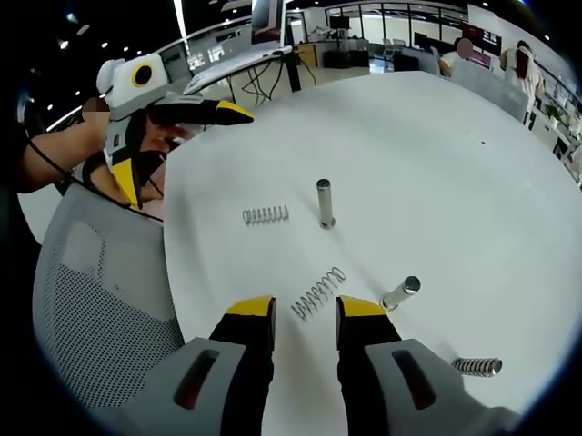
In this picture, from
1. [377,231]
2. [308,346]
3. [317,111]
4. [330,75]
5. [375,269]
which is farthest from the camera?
[330,75]

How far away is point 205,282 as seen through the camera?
17.7 cm

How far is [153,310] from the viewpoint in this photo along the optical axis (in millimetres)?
156

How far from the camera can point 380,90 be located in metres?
0.432

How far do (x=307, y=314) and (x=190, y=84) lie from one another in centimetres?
50.0

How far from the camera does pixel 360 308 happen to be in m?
0.086

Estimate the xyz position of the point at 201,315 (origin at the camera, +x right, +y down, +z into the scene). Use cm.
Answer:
(-9.7, 10.0, 15.5)

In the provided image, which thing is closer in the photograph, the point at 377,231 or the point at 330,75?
the point at 377,231

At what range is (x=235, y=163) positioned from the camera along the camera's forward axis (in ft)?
0.984

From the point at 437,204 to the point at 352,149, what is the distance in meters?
0.147

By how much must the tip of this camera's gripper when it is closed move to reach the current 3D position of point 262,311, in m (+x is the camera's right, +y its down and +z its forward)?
(-0.022, -0.014, -0.038)

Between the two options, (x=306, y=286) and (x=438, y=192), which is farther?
(x=438, y=192)

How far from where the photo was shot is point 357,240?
181 millimetres

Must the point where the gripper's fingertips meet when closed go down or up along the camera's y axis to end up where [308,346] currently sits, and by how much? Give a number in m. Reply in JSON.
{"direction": "down", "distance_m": 0.044}

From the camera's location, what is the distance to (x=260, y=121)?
39.1cm

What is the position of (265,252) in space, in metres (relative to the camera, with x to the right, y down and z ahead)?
(-0.033, 0.037, 0.190)

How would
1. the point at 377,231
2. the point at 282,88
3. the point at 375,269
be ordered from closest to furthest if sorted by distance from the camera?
the point at 375,269 → the point at 377,231 → the point at 282,88

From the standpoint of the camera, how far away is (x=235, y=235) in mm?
209

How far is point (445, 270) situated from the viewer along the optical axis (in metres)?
0.141

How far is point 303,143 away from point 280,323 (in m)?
0.262

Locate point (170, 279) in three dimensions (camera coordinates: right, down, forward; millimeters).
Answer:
(-154, 77, 185)

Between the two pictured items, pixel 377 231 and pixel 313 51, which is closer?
pixel 377 231

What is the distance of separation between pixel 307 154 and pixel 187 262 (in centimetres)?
22.1

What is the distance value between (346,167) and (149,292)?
30.0 cm

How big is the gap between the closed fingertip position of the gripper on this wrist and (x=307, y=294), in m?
0.033

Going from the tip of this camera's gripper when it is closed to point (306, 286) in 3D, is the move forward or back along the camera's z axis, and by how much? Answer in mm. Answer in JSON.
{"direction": "forward", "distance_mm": 37}

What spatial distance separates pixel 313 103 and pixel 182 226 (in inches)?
15.38
